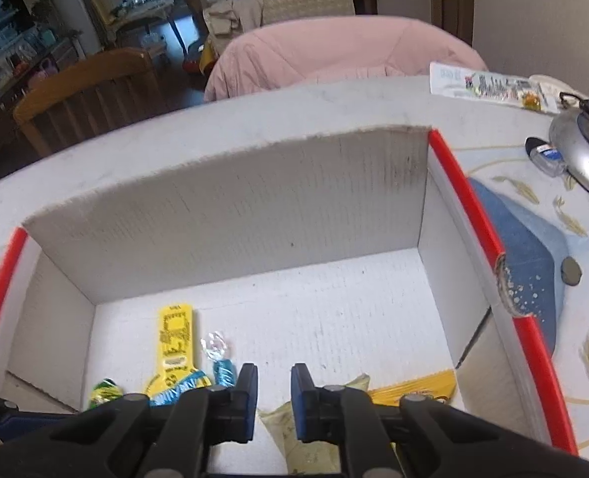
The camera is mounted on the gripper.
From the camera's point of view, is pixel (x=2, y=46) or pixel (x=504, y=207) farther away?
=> pixel (x=2, y=46)
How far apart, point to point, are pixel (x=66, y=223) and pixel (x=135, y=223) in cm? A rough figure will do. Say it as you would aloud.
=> five centimetres
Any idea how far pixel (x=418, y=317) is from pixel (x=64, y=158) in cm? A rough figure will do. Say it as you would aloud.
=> fifty-three centimetres
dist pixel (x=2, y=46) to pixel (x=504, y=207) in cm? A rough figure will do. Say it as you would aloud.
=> four hundred thirty centimetres
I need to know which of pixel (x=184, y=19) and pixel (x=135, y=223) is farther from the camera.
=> pixel (x=184, y=19)
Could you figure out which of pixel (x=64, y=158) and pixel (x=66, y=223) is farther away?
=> pixel (x=64, y=158)
